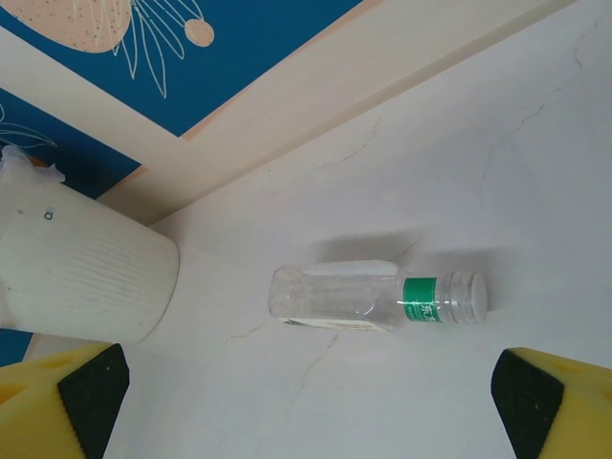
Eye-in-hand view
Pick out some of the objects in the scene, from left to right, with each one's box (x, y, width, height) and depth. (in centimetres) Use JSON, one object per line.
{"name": "white trash bin", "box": [0, 146, 179, 197], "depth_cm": 54.0}
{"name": "clear plastic bottle", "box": [269, 261, 219, 70], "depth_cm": 34.3}

